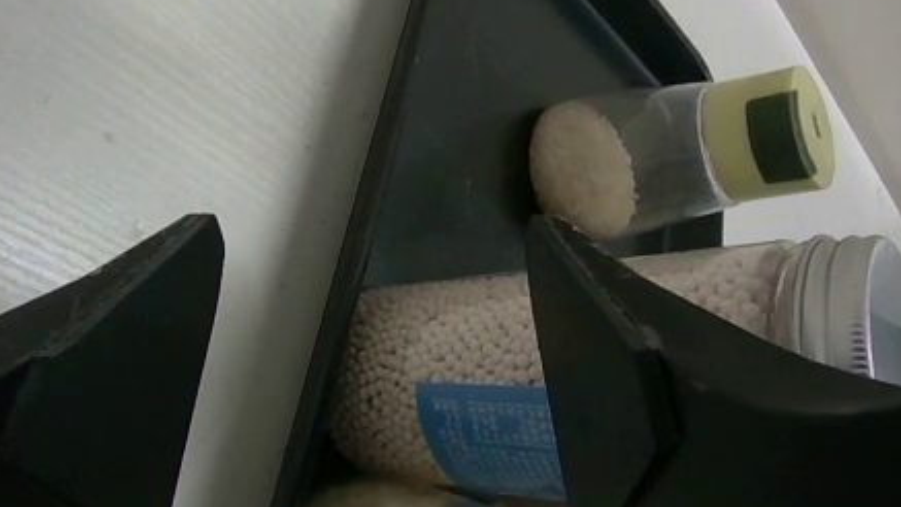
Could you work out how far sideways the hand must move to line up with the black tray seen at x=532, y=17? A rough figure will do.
Should be 7 cm right.

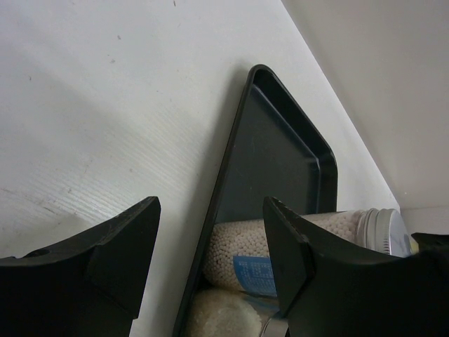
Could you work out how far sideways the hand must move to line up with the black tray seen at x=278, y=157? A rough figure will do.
Should be 8 cm right.

